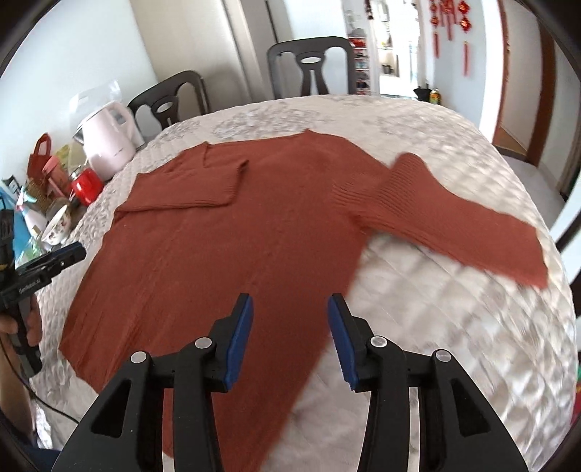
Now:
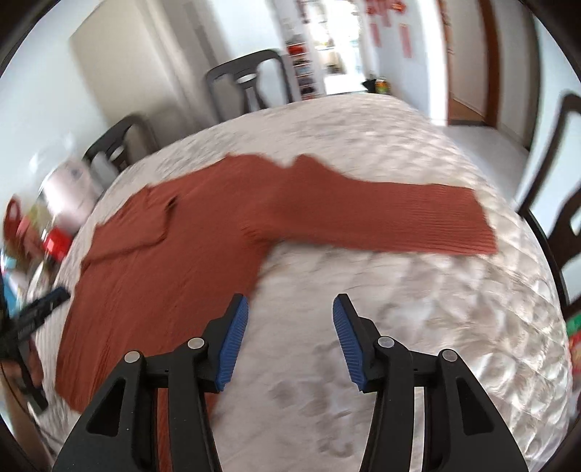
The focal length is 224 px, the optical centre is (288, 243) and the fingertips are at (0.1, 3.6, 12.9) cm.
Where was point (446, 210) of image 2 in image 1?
[515, 240]
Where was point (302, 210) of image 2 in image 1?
[408, 208]
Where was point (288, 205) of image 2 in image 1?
[396, 200]
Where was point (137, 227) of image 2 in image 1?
[194, 185]
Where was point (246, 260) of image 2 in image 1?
[348, 246]
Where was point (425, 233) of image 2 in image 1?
[500, 257]
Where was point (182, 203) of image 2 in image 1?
[253, 169]
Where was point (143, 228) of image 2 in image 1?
[203, 187]
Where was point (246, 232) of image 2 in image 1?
[352, 216]
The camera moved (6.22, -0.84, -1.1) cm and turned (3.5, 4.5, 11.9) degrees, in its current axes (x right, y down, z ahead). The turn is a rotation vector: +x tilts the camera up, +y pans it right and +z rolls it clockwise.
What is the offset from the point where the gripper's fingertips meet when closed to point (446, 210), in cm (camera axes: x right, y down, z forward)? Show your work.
In image 1: (515, 240)
Lens distortion: too large to triangulate
Estimated depth ≈ 14.9 cm
Right of the camera ≈ 12.9 cm
Down from the camera ≈ -2.7 cm
From the fingertips = (right, down, depth) - fingertips = (12.9, -2.7, 14.9) - (0.1, 3.6, 12.9) = (12.8, -6.3, 2.0) cm
If I closed now, would that point be between the fingertips? no
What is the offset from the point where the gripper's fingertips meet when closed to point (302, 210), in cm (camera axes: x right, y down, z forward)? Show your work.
In image 1: (408, 208)
Lens distortion: too large to triangulate
Estimated depth ≈ 17.3 cm
Right of the camera = (x - centre x) · depth / focal length = (302 - 288) · 17.3 / 224 = 1.1 cm
Down from the camera = (y - centre y) · depth / focal length = (210 - 243) · 17.3 / 224 = -2.5 cm
From the fingertips = (right, down, depth) - fingertips = (1.1, -2.5, 17.3) - (0.1, 3.6, 12.9) = (1.0, -6.1, 4.4) cm
If I closed now, would that point be between the fingertips? no
